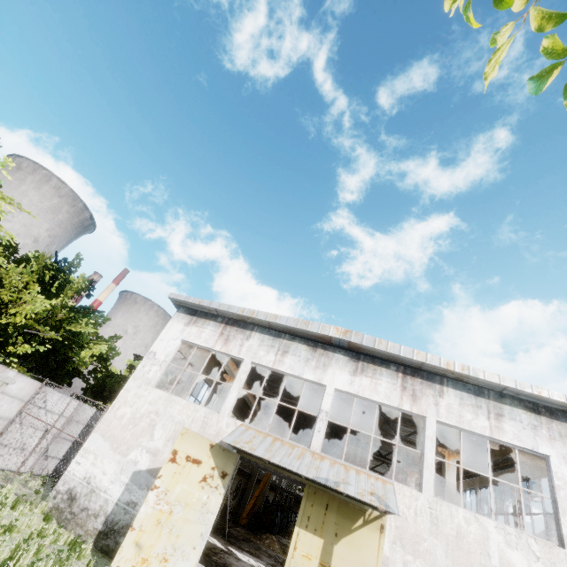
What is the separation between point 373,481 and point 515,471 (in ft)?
29.5

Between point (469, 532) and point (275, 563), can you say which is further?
point (275, 563)

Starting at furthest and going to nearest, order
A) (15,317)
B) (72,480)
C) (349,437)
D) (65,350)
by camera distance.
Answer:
1. (349,437)
2. (65,350)
3. (15,317)
4. (72,480)

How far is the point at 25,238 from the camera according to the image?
214 feet

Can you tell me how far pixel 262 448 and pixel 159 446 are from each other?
471 centimetres

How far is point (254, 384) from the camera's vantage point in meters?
24.2

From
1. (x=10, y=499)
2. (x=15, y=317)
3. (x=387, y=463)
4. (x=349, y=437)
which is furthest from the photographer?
(x=387, y=463)

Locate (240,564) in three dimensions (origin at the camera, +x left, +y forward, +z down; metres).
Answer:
(2.11, 13.95, 13.84)

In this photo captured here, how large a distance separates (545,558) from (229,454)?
1049cm

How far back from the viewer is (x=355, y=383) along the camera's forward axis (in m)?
12.5

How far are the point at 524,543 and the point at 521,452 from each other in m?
5.71

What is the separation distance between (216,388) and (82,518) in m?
12.1

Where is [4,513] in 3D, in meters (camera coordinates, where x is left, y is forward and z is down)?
(8.91, 9.07, 7.36)

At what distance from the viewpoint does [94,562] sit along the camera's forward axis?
861 cm

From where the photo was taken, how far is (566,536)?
889cm

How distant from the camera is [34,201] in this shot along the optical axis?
67000 millimetres

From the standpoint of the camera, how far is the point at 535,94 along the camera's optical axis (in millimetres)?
1650

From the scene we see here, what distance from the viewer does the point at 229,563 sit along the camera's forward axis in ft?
44.0

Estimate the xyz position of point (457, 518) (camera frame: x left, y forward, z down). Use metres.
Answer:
(-5.78, 9.41, 7.81)

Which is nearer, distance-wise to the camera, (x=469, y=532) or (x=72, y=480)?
(x=469, y=532)

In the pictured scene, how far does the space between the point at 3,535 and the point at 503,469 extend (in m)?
20.4

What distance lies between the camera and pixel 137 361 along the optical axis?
75.3ft

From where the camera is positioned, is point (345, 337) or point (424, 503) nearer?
point (424, 503)
